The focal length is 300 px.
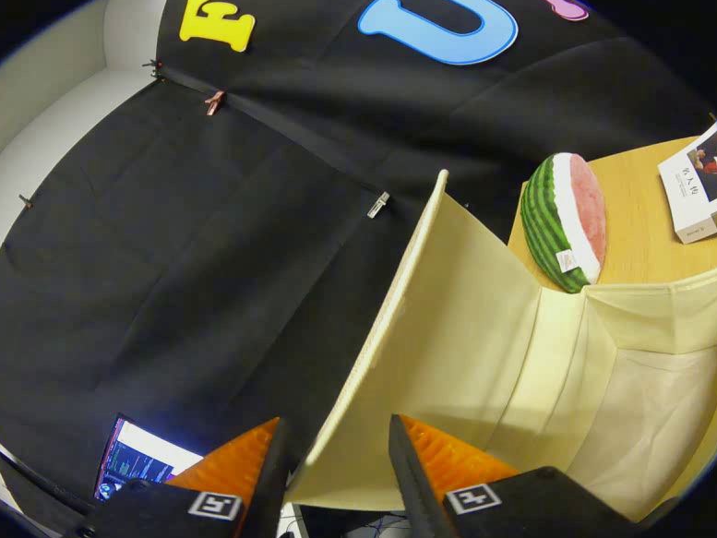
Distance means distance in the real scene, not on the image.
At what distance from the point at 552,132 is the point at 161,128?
1136mm

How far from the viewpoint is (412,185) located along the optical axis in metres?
0.92

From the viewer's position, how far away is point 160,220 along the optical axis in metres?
0.73

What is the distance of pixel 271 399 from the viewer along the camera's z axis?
761mm

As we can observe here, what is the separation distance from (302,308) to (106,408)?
73.3 centimetres

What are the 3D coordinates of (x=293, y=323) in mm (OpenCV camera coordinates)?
(-182, 174, 825)

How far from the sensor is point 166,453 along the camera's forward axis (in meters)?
0.50

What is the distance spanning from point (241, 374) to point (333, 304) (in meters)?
0.35

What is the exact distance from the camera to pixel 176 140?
765mm

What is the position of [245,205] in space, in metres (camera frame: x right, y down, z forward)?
(-0.323, -0.219, 0.824)

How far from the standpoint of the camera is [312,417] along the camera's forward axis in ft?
2.56

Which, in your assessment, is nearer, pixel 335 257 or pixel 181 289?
pixel 181 289

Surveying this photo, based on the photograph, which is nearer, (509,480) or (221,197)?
(509,480)

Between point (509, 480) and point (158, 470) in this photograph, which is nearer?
point (509, 480)

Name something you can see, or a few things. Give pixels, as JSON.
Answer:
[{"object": "open cream storage box", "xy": [663, 397]}, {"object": "raised lid", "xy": [442, 340]}, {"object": "bench", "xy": [650, 230]}]

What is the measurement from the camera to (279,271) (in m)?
0.83

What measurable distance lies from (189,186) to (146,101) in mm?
511

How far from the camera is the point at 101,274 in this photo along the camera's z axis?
635 mm
